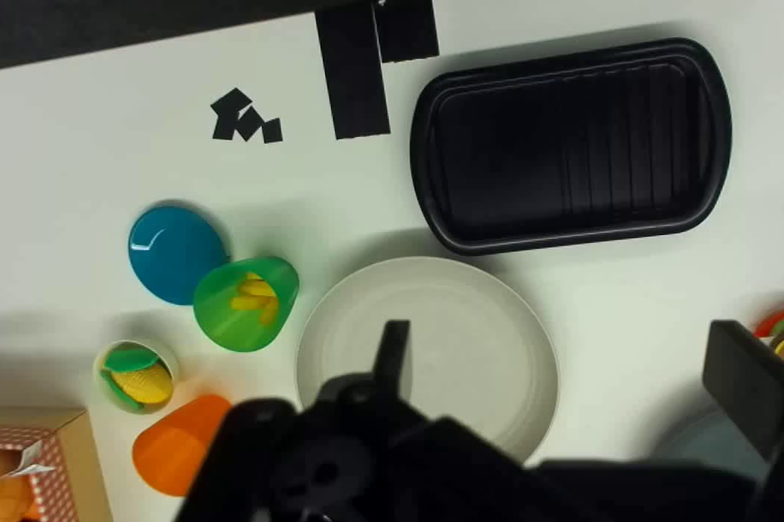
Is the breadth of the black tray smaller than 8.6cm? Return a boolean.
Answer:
false
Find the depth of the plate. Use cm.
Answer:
51.2cm
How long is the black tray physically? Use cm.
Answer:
26.1cm
